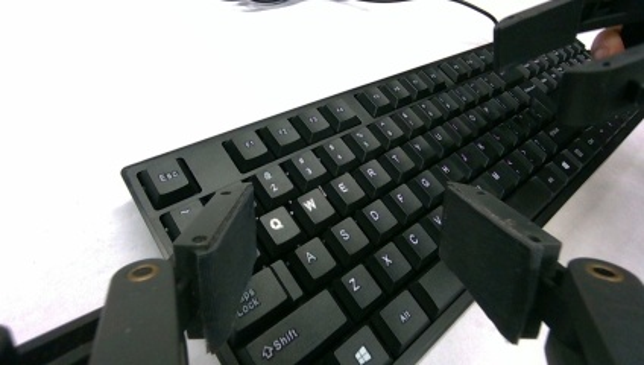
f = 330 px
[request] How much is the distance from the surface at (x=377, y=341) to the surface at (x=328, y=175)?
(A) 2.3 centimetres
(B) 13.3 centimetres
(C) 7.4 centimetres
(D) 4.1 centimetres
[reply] (C) 7.4 centimetres
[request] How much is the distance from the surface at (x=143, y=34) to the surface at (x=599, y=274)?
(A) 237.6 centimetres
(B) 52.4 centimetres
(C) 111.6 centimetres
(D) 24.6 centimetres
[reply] (D) 24.6 centimetres
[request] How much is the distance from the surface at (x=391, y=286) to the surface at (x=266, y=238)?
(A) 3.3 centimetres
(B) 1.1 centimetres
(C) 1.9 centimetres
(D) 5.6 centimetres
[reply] (D) 5.6 centimetres
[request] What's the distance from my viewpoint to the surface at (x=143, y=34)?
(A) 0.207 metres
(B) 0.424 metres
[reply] (A) 0.207 metres
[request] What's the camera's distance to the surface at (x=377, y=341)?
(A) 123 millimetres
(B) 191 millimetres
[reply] (A) 123 millimetres
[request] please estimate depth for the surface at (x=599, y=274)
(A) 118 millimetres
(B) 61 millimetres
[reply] (B) 61 millimetres
